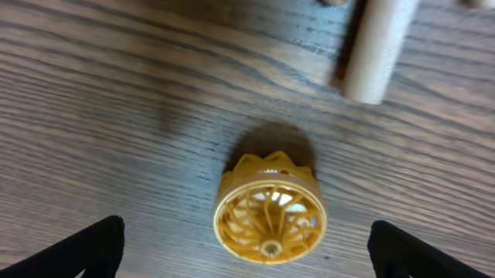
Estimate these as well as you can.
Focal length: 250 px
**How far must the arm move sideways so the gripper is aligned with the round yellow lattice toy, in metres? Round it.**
right 0.01 metres

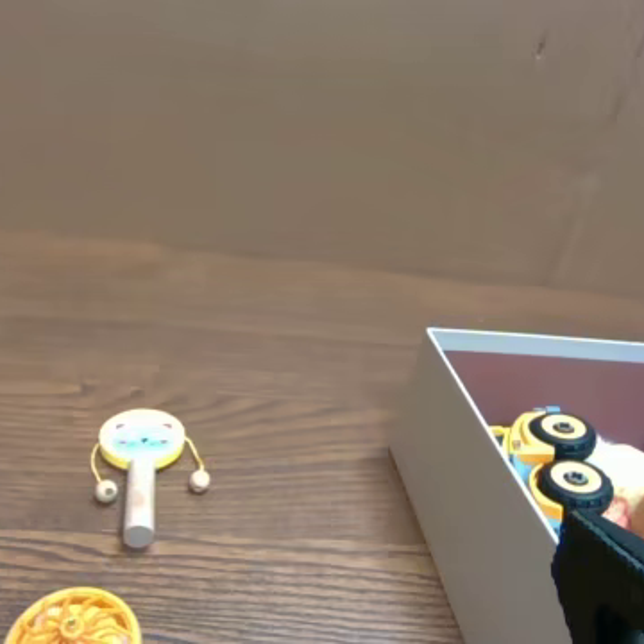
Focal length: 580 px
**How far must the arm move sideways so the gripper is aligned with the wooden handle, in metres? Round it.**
left 0.07 metres

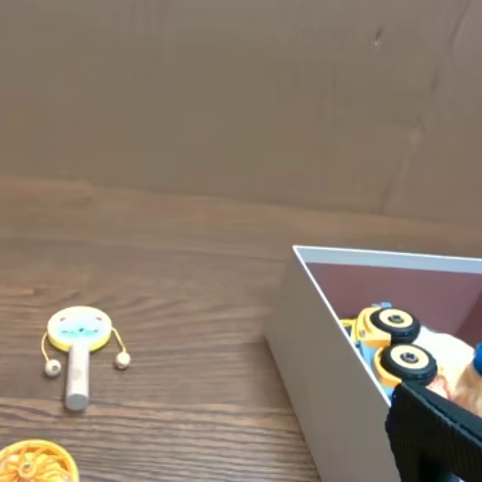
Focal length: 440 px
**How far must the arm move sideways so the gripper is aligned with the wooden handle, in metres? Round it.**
left 0.07 metres

